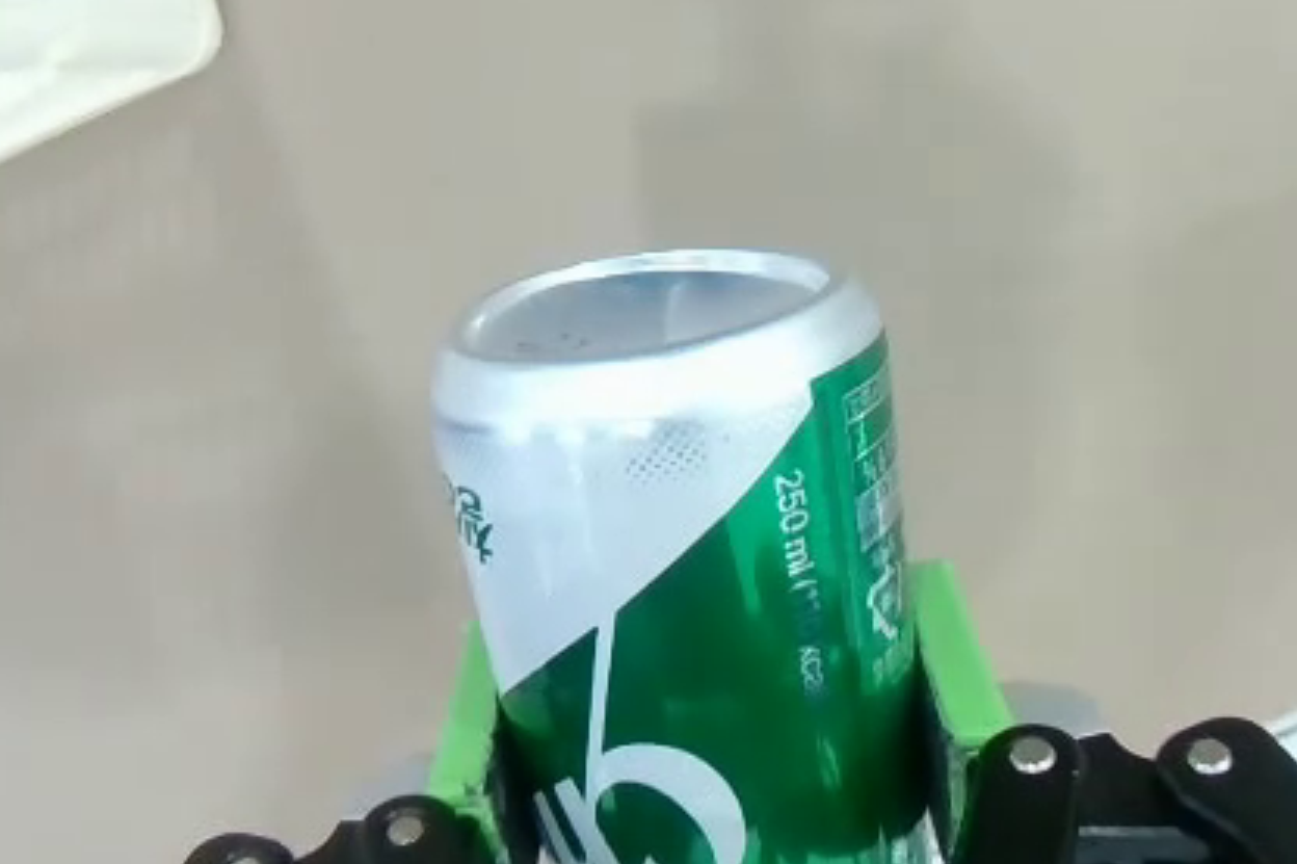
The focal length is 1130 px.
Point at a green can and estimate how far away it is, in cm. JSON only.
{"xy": [662, 422], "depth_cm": 10.6}
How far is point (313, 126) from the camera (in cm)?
34.4
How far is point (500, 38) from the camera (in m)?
0.337
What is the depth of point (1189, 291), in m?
0.349
